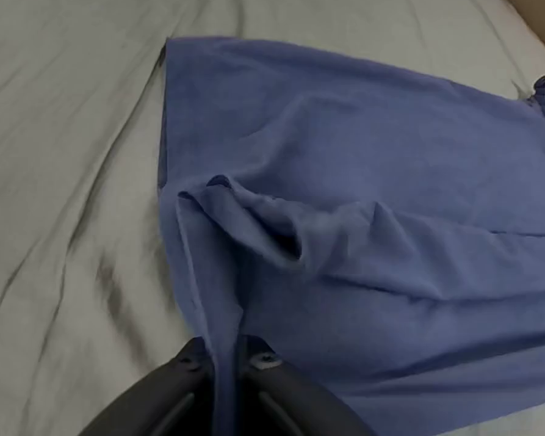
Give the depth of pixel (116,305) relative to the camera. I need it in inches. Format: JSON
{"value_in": 6}
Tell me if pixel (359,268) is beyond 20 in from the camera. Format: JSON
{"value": false}
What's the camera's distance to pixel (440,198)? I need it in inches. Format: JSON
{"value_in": 9}
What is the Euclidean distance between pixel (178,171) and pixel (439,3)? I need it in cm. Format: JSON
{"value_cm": 58}
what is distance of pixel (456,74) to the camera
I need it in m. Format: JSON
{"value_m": 0.36}
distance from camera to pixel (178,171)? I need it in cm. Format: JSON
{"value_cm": 20}
